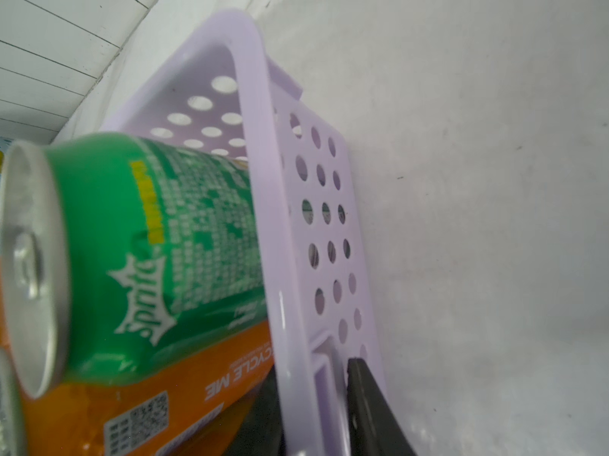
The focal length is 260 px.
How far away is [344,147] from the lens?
0.14m

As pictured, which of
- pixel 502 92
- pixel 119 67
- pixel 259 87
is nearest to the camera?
pixel 259 87

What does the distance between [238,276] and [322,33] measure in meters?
0.14

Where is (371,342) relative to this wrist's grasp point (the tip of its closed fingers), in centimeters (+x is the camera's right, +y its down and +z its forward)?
(2.8, 0.3, 3.1)

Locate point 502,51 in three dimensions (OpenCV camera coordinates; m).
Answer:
(0.080, -0.067, 0.099)

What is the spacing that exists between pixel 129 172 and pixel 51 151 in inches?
0.85

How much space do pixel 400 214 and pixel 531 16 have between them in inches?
3.38

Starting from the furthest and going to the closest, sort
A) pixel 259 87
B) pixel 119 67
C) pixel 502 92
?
1. pixel 119 67
2. pixel 502 92
3. pixel 259 87

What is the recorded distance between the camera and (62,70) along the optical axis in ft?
1.20

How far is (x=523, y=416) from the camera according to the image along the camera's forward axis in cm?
9.8

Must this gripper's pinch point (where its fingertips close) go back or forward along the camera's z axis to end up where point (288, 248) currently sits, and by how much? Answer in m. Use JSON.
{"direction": "back", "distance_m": 0.024}

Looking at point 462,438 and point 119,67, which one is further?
point 119,67

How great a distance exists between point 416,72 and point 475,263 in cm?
8.6

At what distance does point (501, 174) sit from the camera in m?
0.10

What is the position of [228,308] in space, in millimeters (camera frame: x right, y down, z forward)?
(-24, 24, 84)

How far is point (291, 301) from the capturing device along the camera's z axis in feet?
0.23

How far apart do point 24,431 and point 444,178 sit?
0.16 metres

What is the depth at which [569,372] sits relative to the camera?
90 mm

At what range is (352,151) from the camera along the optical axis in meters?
0.14

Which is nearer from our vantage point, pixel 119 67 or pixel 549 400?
pixel 549 400

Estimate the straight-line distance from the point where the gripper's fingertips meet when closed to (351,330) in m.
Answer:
0.02

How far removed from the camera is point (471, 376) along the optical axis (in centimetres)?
10.9

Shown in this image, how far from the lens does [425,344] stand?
0.392ft

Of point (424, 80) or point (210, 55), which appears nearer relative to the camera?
point (210, 55)

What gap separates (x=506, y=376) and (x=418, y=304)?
0.04 meters

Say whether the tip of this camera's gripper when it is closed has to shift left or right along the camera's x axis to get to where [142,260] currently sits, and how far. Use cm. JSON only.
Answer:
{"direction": "left", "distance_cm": 4.4}

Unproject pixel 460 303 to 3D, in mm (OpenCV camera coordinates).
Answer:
(70, 31, 110)
